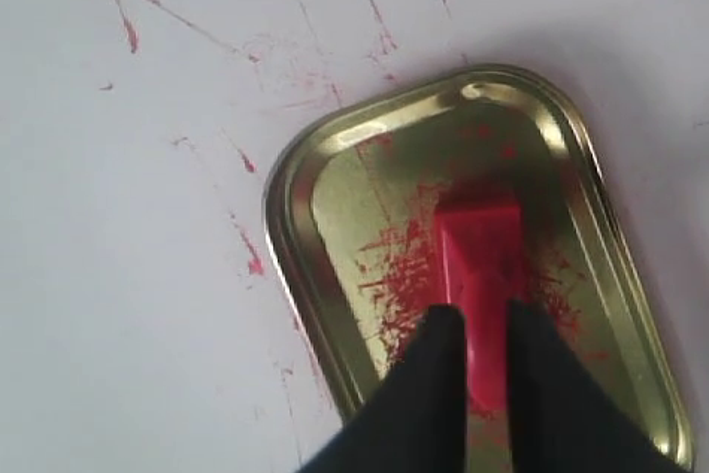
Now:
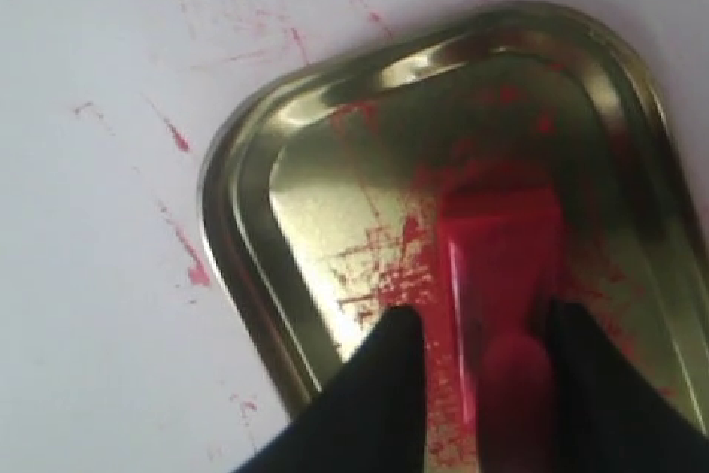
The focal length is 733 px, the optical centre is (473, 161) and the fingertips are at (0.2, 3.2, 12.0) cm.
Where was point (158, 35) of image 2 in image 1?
[238, 89]
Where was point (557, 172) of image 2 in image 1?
[518, 186]
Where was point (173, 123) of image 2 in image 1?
[244, 152]
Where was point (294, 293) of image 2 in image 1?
[327, 279]
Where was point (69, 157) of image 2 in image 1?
[167, 177]
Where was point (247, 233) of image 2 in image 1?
[294, 233]
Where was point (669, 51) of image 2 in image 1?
[594, 99]
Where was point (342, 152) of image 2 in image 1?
[365, 173]
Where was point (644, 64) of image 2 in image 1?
[576, 109]
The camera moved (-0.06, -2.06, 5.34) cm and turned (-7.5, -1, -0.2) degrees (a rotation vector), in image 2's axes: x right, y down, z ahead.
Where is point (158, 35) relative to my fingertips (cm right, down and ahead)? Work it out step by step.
Match in image 1: (238, 89)
Lens distortion: small
Corrected for the turn = (238, 89) rotated by (7.5, 1, 0.2) degrees = (248, -10)
Disparity in x = 248 - 158 = 90 px
Pixels from centre = 248 - 473 = -225 px
Depth = (focal length * move right - pixels from centre * move ahead) / disparity = (733 * (-0.06) - (-225) * 5.34) / 90 = (-43.98 - (-1201.5)) / 90 = 1157.52 / 90 = 12.9 cm
Right of the camera = (x - centre x) * depth / focal length = (158 - 473) * 12.9 / 733 = -5.5 cm
Down from the camera = (y - centre y) * depth / focal length = (35 - 161) * 12.9 / 733 = -2.2 cm
Offset = (right, down, depth) - fingertips = (-5.5, -2.2, 12.9) - (0.2, 3.2, 12.0) = (-5.7, -5.4, 0.9) cm
Would the fingertips close on that exact spot? no
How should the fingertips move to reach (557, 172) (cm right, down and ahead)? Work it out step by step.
Match in image 1: (518, 186)
Lens distortion: small
Corrected for the turn = (518, 186) rotated by (7.5, 1, 0.2) degrees = (531, 90)
Disparity in y = 90 - 172 = -82 px
Pixels from centre = 90 - 161 = -71 px
Depth = (focal length * move down - pixels from centre * move ahead) / disparity = (733 * (-2.06) - (-71) * 5.34) / (-82) = (-1509.98 - (-379.14)) / (-82) = -1130.84 / (-82) = 13.8 cm
Right of the camera = (x - centre x) * depth / focal length = (557 - 473) * 13.8 / 733 = 1.6 cm
Down from the camera = (y - centre y) * depth / focal length = (172 - 161) * 13.8 / 733 = 0.2 cm
Offset = (right, down, depth) - fingertips = (1.6, 0.2, 13.8) - (0.2, 3.2, 12.0) = (1.4, -3.0, 1.8) cm
Would the fingertips close on that exact spot? no
